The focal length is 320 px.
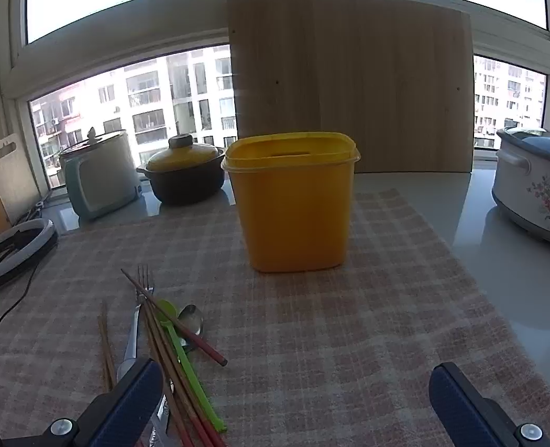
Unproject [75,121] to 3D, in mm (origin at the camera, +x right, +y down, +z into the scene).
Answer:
(-544, -295, 733)

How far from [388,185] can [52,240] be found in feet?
2.210

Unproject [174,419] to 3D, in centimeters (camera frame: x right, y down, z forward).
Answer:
(-8.3, 15.2, 21.2)

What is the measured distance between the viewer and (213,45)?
26.21 inches

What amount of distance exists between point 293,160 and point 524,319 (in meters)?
0.303

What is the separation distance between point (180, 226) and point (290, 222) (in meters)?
0.248

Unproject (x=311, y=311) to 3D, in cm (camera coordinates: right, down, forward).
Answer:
(3.7, 8.9, 32.0)

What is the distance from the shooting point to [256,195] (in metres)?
0.329

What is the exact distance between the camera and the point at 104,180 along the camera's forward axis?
0.593m

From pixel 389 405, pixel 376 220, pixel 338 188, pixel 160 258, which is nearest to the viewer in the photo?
pixel 389 405

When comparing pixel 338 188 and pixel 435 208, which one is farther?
pixel 435 208

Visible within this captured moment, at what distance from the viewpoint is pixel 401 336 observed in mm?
272

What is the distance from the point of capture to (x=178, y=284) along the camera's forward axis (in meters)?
0.382

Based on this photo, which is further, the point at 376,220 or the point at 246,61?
the point at 246,61

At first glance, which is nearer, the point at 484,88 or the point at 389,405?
the point at 389,405

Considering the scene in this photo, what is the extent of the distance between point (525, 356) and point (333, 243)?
9.55 inches

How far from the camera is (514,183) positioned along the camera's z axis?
0.413 m

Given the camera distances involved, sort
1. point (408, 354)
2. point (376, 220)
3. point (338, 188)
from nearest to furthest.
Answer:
1. point (408, 354)
2. point (338, 188)
3. point (376, 220)

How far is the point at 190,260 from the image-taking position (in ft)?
1.402

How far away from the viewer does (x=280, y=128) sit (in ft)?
2.159

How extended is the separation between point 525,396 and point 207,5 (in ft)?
2.696

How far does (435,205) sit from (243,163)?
0.381 metres

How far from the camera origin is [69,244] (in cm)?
51.7
